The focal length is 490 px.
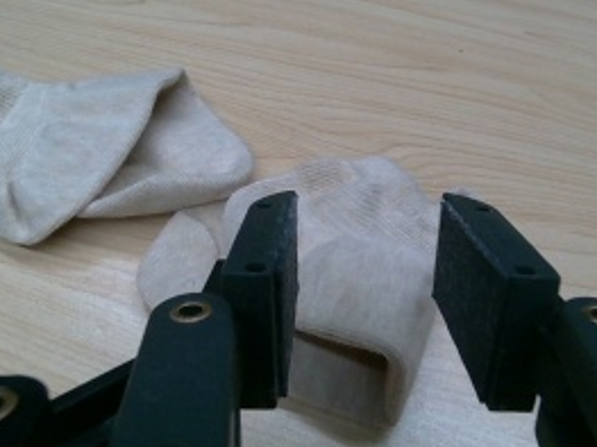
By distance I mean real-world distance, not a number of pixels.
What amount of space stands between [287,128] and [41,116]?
0.097 meters

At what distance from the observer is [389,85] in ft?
0.813

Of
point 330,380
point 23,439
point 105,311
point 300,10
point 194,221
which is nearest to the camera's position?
point 23,439

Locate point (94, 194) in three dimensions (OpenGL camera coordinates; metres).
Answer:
(-0.069, 0.010, -0.171)

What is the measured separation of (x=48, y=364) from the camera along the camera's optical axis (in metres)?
0.149

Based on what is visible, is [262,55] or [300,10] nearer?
[262,55]

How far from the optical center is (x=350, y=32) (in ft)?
0.914

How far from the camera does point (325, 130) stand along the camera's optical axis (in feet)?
0.731

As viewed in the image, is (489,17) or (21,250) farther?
(489,17)

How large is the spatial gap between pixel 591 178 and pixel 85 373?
0.698 feet

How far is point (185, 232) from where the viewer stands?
0.178m

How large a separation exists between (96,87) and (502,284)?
7.06 inches

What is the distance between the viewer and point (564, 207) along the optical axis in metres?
0.199

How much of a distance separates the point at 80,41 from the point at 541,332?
264 mm

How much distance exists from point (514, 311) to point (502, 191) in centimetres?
14.3

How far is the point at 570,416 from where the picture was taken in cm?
6.4

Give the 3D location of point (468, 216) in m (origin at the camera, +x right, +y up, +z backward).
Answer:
(0.032, 0.001, -0.091)

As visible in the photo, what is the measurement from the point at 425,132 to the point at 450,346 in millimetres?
106

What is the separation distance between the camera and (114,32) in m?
0.267

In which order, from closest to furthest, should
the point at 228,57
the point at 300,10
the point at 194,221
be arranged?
the point at 194,221, the point at 228,57, the point at 300,10

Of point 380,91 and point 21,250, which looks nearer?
point 21,250

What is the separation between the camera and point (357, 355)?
5.44 inches

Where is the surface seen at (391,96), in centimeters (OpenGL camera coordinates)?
(4.6, 6.3, -24.1)
